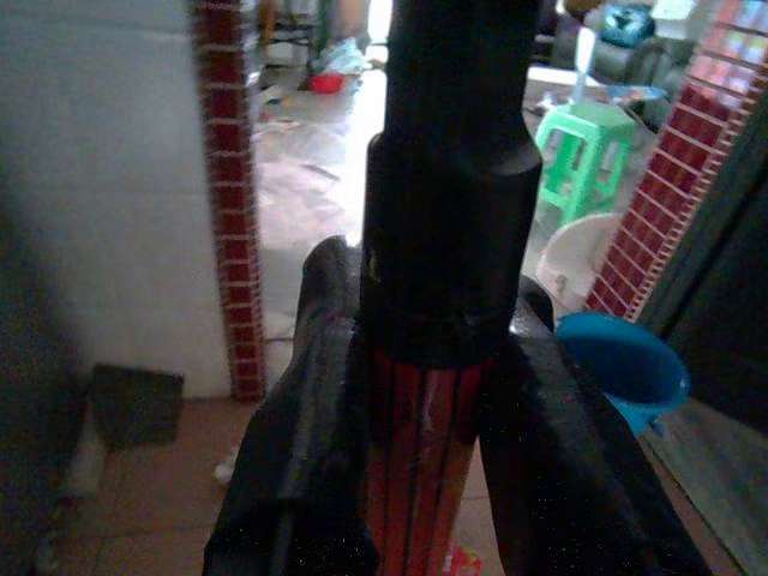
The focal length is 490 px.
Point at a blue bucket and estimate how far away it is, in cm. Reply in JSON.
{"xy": [649, 371], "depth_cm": 97.3}
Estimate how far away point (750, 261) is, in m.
0.958
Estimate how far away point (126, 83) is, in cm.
64.8
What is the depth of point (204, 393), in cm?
99.3
